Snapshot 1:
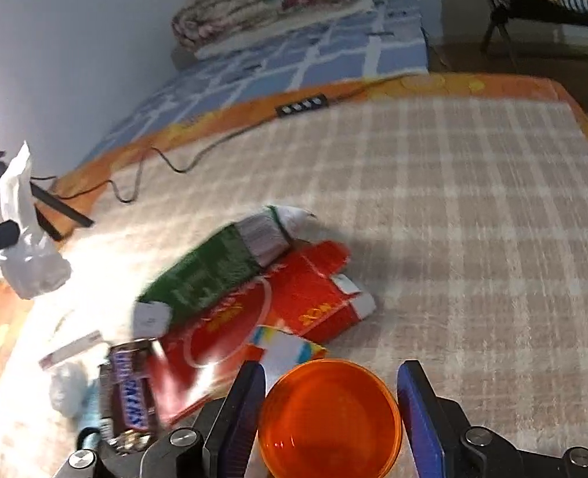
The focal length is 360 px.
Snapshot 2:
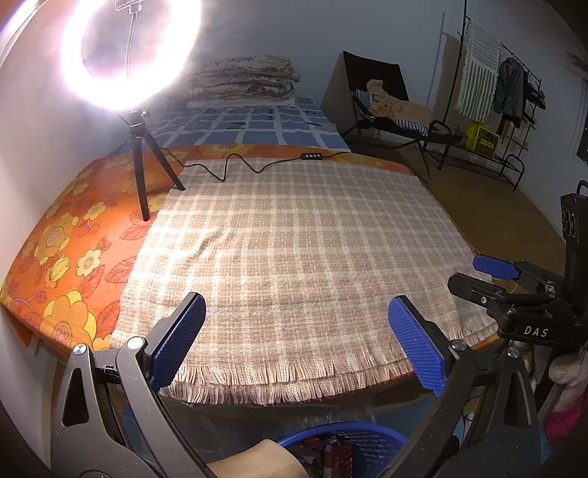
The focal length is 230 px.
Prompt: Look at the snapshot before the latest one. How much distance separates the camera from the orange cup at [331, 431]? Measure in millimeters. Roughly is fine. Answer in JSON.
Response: {"answer_mm": 102}

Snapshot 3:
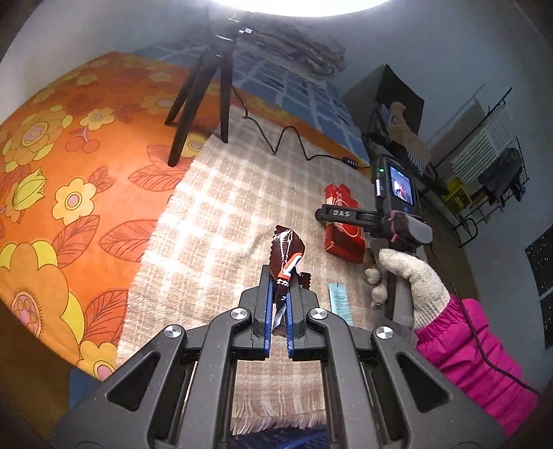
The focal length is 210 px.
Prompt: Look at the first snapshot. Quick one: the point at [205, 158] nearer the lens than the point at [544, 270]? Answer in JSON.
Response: {"answer": false}

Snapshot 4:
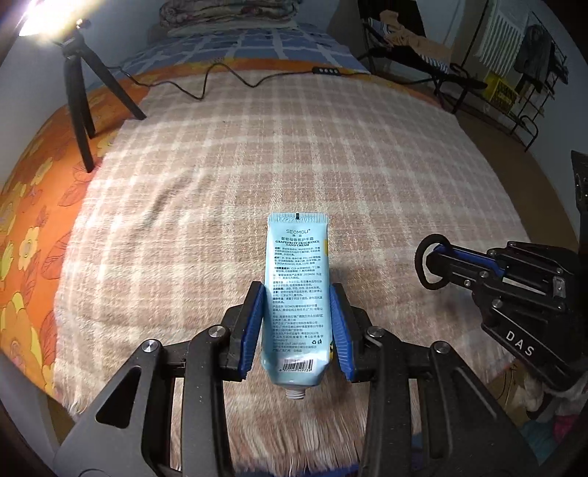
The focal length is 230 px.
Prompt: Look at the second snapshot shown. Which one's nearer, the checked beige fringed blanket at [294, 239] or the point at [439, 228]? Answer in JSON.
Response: {"answer": "checked beige fringed blanket at [294, 239]"}

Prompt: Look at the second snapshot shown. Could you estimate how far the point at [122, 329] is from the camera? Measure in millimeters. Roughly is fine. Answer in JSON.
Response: {"answer_mm": 215}

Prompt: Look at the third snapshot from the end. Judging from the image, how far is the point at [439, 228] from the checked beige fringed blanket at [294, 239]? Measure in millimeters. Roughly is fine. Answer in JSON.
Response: {"answer_mm": 345}

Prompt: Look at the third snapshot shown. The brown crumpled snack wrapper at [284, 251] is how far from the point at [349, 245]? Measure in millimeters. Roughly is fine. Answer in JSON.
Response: {"answer_mm": 244}

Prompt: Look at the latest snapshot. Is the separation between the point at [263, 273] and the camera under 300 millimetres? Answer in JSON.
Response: {"answer": true}

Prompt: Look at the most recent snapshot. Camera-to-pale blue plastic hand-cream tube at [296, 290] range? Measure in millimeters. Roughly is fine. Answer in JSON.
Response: {"answer_mm": 117}

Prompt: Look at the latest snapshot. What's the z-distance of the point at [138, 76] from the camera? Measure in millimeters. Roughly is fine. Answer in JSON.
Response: {"answer_mm": 358}

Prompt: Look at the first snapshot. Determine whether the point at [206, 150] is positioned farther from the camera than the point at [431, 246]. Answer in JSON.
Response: {"answer": true}

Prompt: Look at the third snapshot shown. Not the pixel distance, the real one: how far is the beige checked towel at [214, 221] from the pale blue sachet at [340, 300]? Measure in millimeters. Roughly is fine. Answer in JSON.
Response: {"answer_mm": 198}

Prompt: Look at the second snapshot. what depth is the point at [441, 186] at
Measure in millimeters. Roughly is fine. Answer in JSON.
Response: {"answer_mm": 1382}

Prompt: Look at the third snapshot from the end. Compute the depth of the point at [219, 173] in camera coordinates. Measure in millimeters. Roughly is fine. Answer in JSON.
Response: {"answer_mm": 498}

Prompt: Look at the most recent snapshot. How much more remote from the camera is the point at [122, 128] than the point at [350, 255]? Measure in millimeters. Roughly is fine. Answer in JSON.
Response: {"answer_mm": 51}

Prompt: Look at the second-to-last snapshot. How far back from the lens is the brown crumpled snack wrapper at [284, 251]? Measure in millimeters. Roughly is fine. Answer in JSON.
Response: {"answer_mm": 108}

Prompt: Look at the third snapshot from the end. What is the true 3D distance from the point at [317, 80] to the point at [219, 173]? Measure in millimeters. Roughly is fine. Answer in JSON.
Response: {"answer_mm": 1566}

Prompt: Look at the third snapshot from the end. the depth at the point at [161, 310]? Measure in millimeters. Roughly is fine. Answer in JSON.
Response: {"answer_mm": 249}

